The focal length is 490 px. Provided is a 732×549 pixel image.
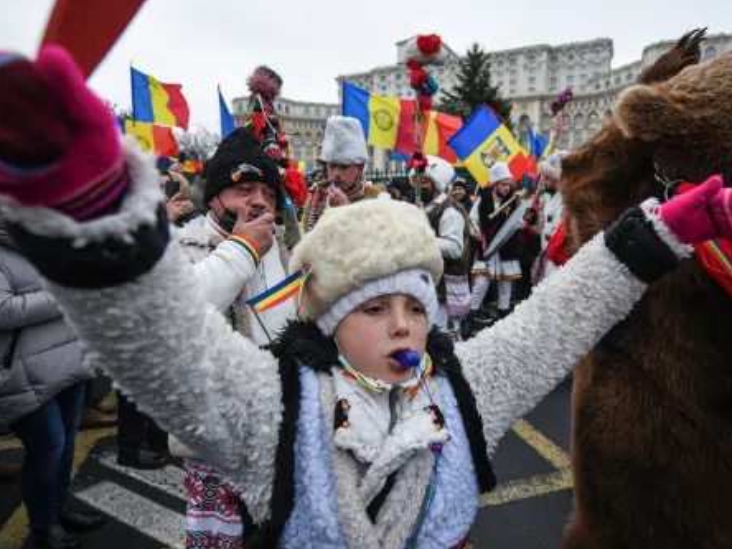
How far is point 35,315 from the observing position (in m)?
2.54

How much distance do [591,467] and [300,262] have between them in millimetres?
1021

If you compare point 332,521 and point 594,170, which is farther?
point 594,170

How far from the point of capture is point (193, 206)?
3075 mm

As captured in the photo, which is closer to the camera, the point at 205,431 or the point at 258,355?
the point at 205,431

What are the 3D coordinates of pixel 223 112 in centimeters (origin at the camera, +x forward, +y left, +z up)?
(627, 176, 203)

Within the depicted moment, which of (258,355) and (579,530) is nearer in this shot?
(258,355)

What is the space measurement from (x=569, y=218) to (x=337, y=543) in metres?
1.21

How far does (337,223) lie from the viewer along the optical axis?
1273 mm

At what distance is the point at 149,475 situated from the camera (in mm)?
3716

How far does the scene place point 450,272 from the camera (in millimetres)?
5228

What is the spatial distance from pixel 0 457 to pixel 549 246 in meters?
4.37

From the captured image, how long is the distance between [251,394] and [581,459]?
1006mm

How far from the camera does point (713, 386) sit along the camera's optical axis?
1247 mm

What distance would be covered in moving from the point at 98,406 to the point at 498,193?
18.2 ft

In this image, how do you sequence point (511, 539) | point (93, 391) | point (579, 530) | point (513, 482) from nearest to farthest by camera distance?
point (579, 530)
point (511, 539)
point (513, 482)
point (93, 391)

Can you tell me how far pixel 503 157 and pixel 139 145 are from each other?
6.84m

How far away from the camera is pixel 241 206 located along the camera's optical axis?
207cm

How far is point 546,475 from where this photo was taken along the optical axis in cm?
343

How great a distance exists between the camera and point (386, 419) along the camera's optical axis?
3.95 feet

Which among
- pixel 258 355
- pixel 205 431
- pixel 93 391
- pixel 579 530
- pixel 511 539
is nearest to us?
pixel 205 431

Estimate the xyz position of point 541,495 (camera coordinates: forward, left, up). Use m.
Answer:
(3.19, -1.19, -1.48)

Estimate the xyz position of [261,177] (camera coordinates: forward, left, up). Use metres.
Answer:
(2.10, 0.43, 0.41)
